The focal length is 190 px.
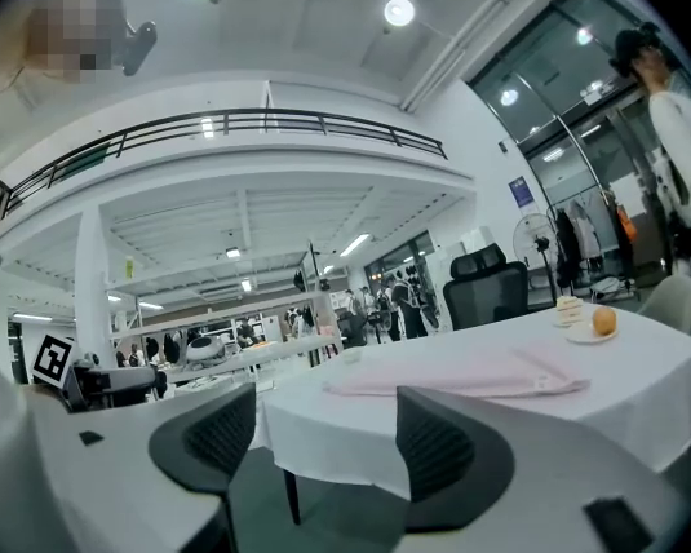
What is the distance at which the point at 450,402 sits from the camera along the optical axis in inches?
2.47

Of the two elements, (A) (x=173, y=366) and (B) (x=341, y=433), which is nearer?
(B) (x=341, y=433)

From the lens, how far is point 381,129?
9.848 ft

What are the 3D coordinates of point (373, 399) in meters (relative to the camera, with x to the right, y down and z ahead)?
(0.081, 0.322, 0.455)

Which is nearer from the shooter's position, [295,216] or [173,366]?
[173,366]

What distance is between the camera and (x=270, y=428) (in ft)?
1.70

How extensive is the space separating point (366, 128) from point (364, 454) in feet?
12.25

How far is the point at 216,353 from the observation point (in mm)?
1326

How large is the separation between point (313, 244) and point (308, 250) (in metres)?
0.07

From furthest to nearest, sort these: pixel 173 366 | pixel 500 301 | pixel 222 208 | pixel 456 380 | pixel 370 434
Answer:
pixel 222 208 > pixel 173 366 > pixel 500 301 > pixel 456 380 > pixel 370 434

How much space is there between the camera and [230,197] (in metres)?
2.14

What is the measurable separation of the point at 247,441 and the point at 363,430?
376 mm

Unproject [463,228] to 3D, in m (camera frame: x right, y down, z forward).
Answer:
(2.408, -1.002, 3.694)

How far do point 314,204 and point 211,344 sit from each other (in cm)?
247.8

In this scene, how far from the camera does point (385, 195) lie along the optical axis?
320.6cm

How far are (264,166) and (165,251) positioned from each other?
2.56 m

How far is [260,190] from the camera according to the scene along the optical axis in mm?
2245

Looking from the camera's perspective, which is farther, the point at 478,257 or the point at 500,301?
the point at 478,257

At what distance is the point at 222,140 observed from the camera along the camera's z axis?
4.888ft

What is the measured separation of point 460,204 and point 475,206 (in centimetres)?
34.2

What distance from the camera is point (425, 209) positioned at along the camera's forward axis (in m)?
4.21

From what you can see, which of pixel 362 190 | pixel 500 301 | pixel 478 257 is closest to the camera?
pixel 500 301

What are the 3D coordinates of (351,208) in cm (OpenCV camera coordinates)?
(13.0, -124.2, 349.0)
